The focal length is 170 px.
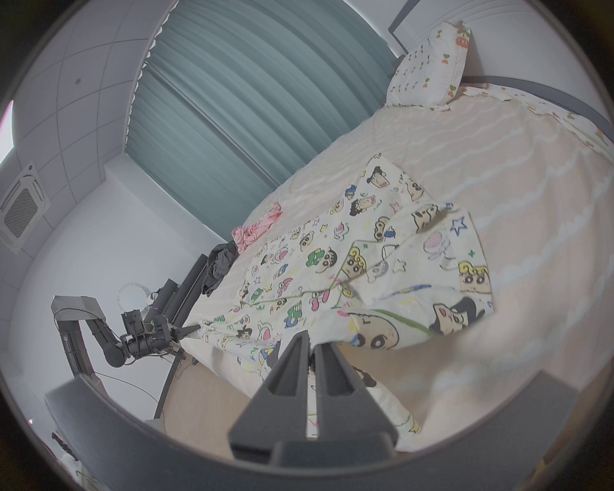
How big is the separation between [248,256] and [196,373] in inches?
64.90

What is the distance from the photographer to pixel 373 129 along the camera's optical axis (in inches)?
26.02

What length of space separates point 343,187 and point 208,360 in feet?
2.23

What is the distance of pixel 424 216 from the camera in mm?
192

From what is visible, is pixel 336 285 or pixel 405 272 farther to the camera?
pixel 336 285

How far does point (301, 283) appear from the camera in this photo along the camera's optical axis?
324mm

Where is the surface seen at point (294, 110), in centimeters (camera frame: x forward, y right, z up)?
(123.2, -10.7, 121.7)

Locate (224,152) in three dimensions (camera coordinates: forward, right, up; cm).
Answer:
(160.4, -92.4, 106.0)

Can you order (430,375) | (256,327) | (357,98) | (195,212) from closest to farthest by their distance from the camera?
(430,375), (256,327), (357,98), (195,212)

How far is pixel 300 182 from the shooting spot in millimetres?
961

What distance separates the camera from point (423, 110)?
0.42 m

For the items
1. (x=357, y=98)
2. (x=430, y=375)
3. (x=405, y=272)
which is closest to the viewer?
(x=430, y=375)

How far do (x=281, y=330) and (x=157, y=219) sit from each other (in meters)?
2.95

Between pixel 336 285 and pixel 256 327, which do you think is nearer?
pixel 336 285

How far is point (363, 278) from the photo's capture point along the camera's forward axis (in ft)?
0.76

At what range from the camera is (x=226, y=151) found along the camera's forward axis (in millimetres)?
1599

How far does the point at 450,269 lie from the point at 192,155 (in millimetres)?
2482

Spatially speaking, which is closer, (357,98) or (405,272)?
(405,272)

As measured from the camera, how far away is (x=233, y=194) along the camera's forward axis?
6.649 ft

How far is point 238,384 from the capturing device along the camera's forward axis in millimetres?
278

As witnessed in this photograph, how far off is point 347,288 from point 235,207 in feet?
7.53

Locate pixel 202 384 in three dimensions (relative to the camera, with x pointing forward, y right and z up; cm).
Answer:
(108.2, -95.6, -126.9)

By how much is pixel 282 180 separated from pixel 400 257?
1797 millimetres
